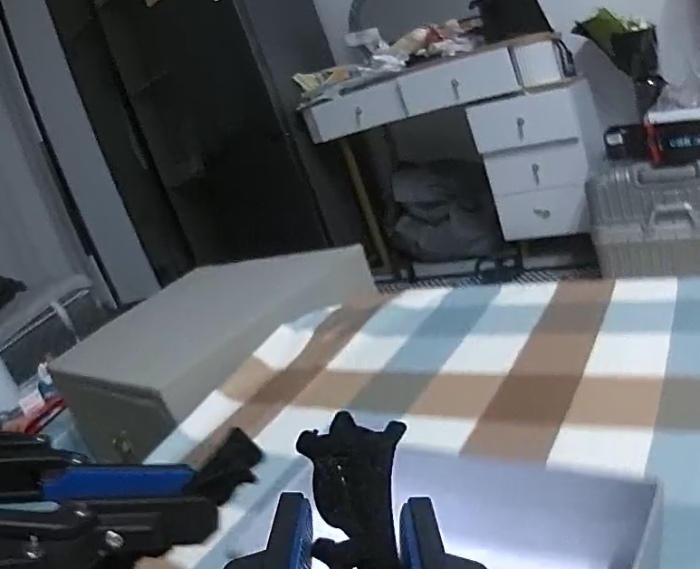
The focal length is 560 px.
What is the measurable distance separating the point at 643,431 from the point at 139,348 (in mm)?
594

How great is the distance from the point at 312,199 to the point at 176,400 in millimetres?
1667

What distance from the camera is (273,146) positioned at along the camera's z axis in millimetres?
2125

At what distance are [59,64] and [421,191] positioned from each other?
2184 millimetres

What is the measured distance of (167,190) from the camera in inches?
104.99

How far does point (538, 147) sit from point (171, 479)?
1648 mm

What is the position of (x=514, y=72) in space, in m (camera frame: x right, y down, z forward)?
(0.483, -0.649, 1.543)

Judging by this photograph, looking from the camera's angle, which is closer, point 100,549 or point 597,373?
point 100,549

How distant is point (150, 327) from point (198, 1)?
1.741 meters

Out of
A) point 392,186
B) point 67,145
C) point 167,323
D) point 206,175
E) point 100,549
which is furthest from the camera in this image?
point 67,145

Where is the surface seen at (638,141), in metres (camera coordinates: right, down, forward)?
(0.771, -0.411, 1.339)

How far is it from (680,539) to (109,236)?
130.22 inches

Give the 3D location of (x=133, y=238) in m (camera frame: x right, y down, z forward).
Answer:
(-1.222, -0.286, 3.006)

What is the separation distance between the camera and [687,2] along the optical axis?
1.502 m

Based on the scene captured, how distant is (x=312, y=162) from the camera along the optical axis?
84.17 inches

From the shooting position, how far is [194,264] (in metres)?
2.827

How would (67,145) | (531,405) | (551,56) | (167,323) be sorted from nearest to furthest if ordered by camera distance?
(531,405)
(167,323)
(551,56)
(67,145)

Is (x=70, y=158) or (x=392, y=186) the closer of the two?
(x=392, y=186)

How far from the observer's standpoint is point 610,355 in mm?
402

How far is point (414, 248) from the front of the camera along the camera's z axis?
6.859ft

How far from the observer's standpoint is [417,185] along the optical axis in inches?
83.01

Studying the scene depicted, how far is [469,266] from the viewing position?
194.9cm

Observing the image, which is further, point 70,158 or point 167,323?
point 70,158
